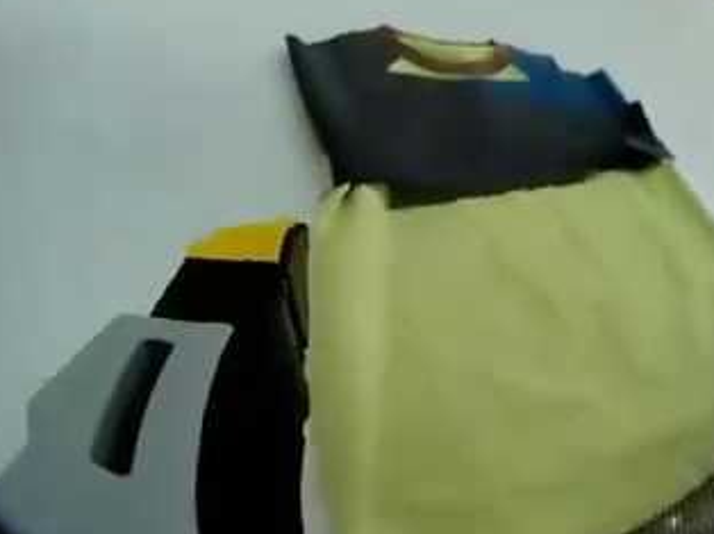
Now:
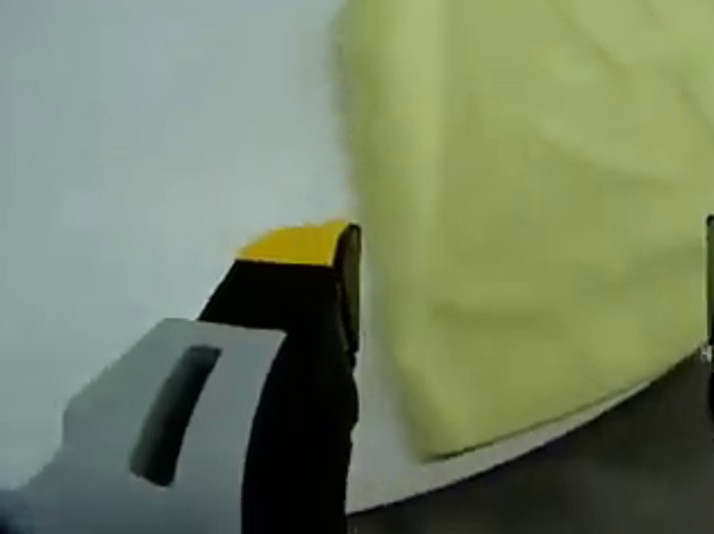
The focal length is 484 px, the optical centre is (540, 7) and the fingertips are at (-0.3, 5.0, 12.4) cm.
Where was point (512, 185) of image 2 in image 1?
[449, 408]
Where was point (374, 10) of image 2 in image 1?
[325, 257]
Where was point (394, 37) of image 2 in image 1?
[342, 283]
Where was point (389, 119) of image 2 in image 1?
[336, 352]
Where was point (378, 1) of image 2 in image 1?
[330, 248]
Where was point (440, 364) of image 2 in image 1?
out of view
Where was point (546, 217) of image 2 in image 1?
[481, 434]
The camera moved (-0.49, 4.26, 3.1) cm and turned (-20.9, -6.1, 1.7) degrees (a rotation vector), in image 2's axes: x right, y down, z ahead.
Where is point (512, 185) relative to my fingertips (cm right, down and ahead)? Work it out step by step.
Same point in image 1: (449, 408)
Lens distortion: too large to triangulate
Depth by eye: about 19.1 cm
Right of the camera: about -1.1 cm
Down from the camera: about 7.4 cm
Offset = (right, down, depth) - fingertips = (-1.1, 7.4, 19.1) - (-0.3, 5.0, 12.4) = (-0.8, 2.4, 6.7) cm
Is that point where the fingertips would close? no
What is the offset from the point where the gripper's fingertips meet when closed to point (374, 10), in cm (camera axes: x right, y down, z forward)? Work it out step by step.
Same point in image 1: (325, 257)
Lens distortion: too large to triangulate
Depth by eye: about 20.7 cm
Right of the camera: about -7.4 cm
Down from the camera: about 0.1 cm
Offset = (right, down, depth) - fingertips = (-7.4, 0.1, 20.7) - (-0.3, 5.0, 12.4) = (-7.1, -4.9, 8.3) cm
Is that point where the fingertips would close? no
